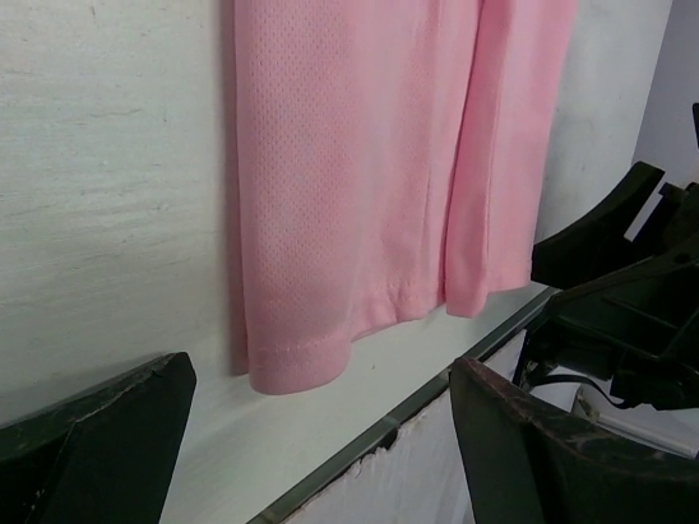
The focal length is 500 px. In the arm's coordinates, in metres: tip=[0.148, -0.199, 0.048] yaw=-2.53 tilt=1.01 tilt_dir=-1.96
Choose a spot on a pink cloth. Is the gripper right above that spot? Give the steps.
Pink cloth: at (394, 117)
Spot straight below the gripper: (269, 348)
Offset right in the picture: about 0.073 m
Offset up in the picture: about 0.066 m
Picture right, in the arm's axes = (cos(yaw), sin(yaw)) = (cos(-2.53), sin(-2.53)) = (-0.819, -0.574)
Picture up, in the arm's axes = (-sin(yaw), cos(yaw)) = (0.574, -0.819)
Move = offset right * picture right + offset up * picture up = 0.073 * (-0.819, -0.574) + 0.066 * (0.574, -0.819) = (-0.022, -0.096) m
Goal = tip + move = (0.148, -0.199) + (-0.022, -0.096) = (0.126, -0.295) m
Distance to move = sqrt((-0.022)^2 + (-0.096)^2) = 0.098 m
Lined up (within 0.02 m)? 0.098 >= 0.02, so no
